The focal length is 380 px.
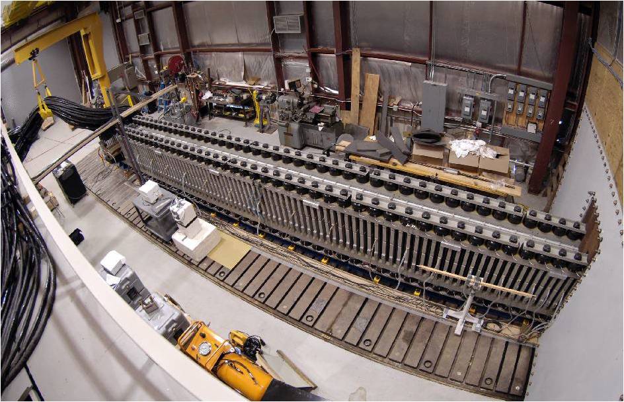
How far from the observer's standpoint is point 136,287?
14.4 ft

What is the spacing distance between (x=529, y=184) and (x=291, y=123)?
527 cm

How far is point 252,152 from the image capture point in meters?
6.41

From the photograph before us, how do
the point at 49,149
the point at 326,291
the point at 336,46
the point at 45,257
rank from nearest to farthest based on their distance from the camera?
the point at 45,257, the point at 326,291, the point at 336,46, the point at 49,149

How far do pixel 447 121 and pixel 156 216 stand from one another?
633 cm

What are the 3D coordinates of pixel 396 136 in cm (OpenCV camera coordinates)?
(187, -142, 837)

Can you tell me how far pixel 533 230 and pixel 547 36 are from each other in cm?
431

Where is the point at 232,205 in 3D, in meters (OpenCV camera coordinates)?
(-1.41, 0.09, 6.74)

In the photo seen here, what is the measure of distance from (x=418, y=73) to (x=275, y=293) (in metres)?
5.97

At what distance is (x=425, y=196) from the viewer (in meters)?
5.00

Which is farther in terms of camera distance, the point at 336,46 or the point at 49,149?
the point at 49,149

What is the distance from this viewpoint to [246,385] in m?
3.54

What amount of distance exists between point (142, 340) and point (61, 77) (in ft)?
53.6

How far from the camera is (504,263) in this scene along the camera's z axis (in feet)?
15.0

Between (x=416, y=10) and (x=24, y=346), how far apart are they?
8.37 meters

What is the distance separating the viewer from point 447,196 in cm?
483

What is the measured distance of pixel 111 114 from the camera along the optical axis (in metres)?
7.95

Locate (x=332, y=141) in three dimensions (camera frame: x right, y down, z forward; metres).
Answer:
(0.49, -1.42, 8.98)

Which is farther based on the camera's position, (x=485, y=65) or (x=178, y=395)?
(x=485, y=65)

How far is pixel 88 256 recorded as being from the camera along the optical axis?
673 centimetres

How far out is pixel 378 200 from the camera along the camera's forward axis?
4.87 metres

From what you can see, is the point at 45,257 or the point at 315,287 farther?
the point at 315,287

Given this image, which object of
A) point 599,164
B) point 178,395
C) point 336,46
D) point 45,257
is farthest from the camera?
point 336,46
